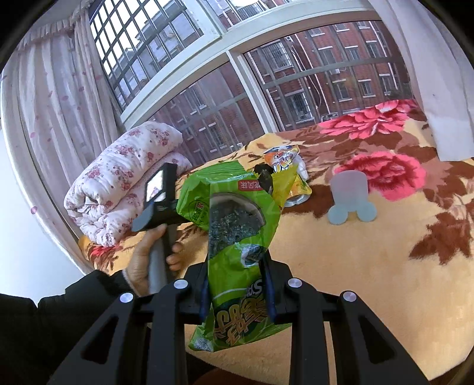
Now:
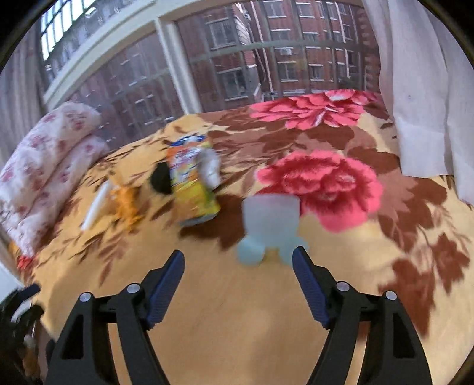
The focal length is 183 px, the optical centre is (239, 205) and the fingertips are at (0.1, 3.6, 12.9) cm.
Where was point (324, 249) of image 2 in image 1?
[387, 211]
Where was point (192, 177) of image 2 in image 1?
[291, 169]
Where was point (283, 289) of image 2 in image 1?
[364, 234]
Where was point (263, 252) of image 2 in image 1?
[346, 215]
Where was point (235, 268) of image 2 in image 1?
[328, 226]
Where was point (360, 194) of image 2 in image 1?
[409, 177]
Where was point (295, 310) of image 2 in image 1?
[374, 245]
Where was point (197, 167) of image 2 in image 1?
[293, 164]
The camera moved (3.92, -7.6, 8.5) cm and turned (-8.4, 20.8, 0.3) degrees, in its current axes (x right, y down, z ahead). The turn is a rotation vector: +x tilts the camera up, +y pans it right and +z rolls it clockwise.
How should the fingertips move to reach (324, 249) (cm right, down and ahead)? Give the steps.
Match in image 1: (387, 211)
Lens distortion: large, but it mostly cancels out here
Corrected for the turn = (387, 211) rotated by (8.4, -20.8, -0.3) degrees = (299, 185)
Shift in y = 185 − 249 = -64 px
Pixels from centre = 185 − 205 = -20 px
Depth = (focal length × move down − pixels from centre × move ahead) ÷ shift = (183 × (-7.6) − (-20) × 8.5) ÷ (-64) = (-1390.8 − (-170)) ÷ (-64) = -1220.8 ÷ (-64) = 19.1 cm
Right of the camera ≈ 9.9 cm
Down from the camera ≈ 5.1 cm
Offset = (right, down, depth) − fingertips = (9.9, 5.1, 19.1) − (0.1, 3.6, 12.9) = (9.8, 1.5, 6.2) cm
If I closed now, would that point be between the fingertips? no
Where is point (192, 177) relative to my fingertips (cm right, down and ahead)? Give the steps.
Match in image 1: (291, 169)
Lens distortion: small
Corrected for the turn = (291, 169) rotated by (8.4, -20.8, -0.3) degrees = (224, 142)
Shift in y = 142 − 177 = -35 px
Pixels from centre = 142 − 205 = -63 px
Depth = (focal length × move down − pixels from centre × move ahead) ÷ shift = (183 × (-7.6) − (-63) × 8.5) ÷ (-35) = (-1390.8 − (-535.5)) ÷ (-35) = -855.3 ÷ (-35) = 24.4 cm
Right of the camera = (x − centre x) × depth ÷ focal length = (192 − 239) × 24.4 ÷ 183 = -6.3 cm
Down from the camera = (y − centre y) × depth ÷ focal length = (177 − 205) × 24.4 ÷ 183 = -3.7 cm
Offset = (right, down, depth) − fingertips = (-6.3, -3.7, 24.4) − (0.1, 3.6, 12.9) = (-6.4, -7.3, 11.5) cm
If I closed now, would that point be between the fingertips? no
